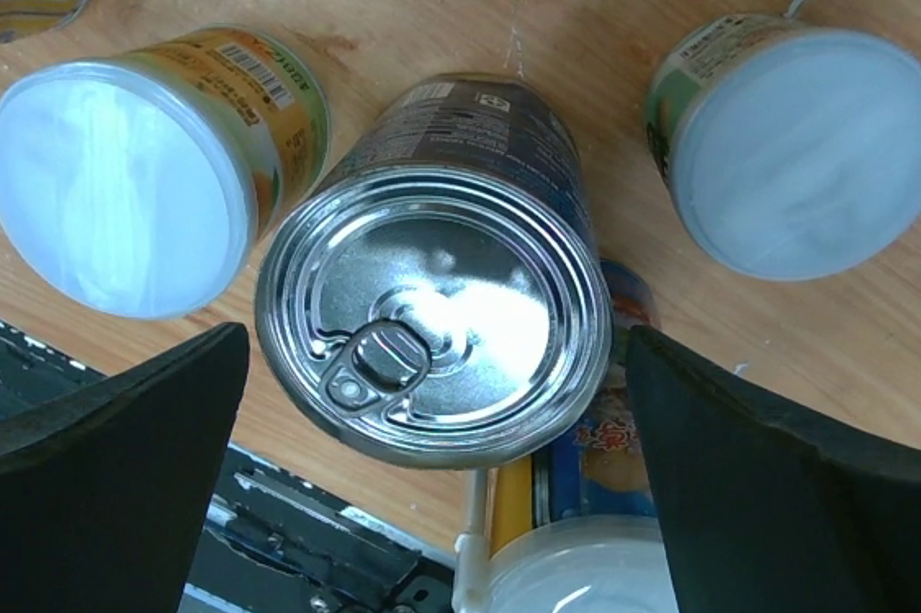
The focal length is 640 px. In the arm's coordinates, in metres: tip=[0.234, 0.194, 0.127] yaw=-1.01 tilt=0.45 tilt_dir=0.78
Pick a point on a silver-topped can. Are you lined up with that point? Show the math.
Silver-topped can: at (435, 311)
Where the gripper would land: (436, 332)
Offset right in the picture ≈ 0.000 m
Offset up in the picture ≈ 0.005 m
Picture right, in the arm's axes = (cos(yaw), sin(yaw)) = (cos(-1.01), sin(-1.01)) = (0.532, -0.847)
Picture up, in the arm's axes = (-sin(yaw), cos(yaw)) = (0.847, 0.532)
Move = offset right × picture right + offset up × picture up = 0.000 × (0.532, -0.847) + 0.005 × (0.847, 0.532) = (0.004, 0.003) m
Target = tip + move = (0.234, 0.194) + (0.004, 0.003) = (0.238, 0.197) m
Length of the move = √(0.004² + 0.003²) = 0.005 m
Lined up (within 0.02 m)? 0.005 < 0.02, so yes
